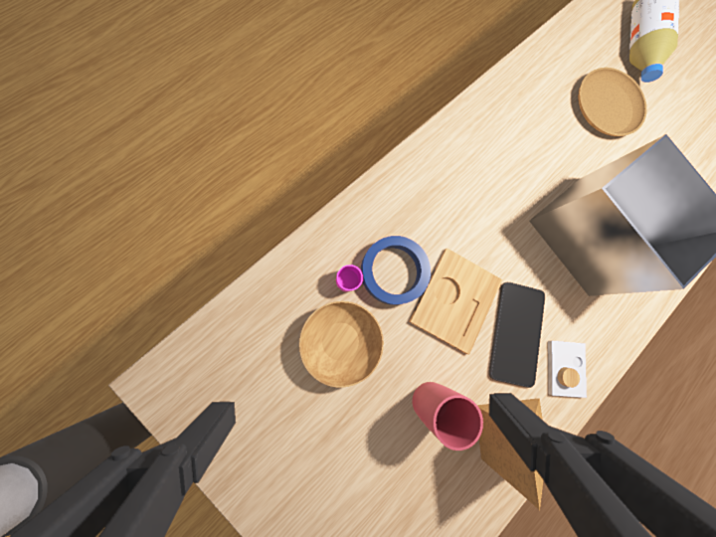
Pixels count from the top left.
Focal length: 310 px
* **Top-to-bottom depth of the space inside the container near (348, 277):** 33 mm
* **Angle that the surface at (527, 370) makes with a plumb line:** 90 deg
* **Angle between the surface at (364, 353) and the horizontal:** 30 deg
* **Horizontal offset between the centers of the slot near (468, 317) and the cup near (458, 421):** 141 mm
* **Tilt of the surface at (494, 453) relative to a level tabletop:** 90 deg
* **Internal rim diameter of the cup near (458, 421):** 58 mm
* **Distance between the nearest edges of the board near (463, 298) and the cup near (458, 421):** 61 mm
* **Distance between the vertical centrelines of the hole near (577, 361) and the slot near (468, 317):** 195 mm
